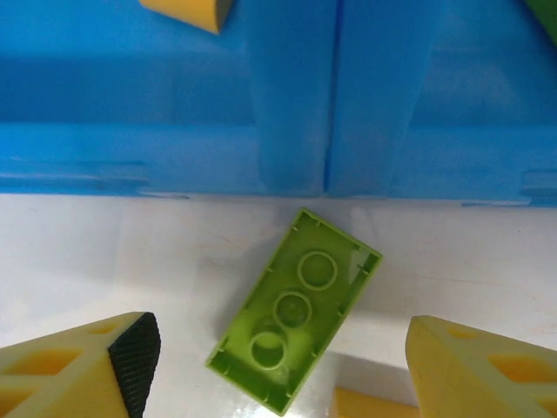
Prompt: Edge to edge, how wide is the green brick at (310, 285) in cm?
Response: 3.1

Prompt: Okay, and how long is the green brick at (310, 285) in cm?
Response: 6.4

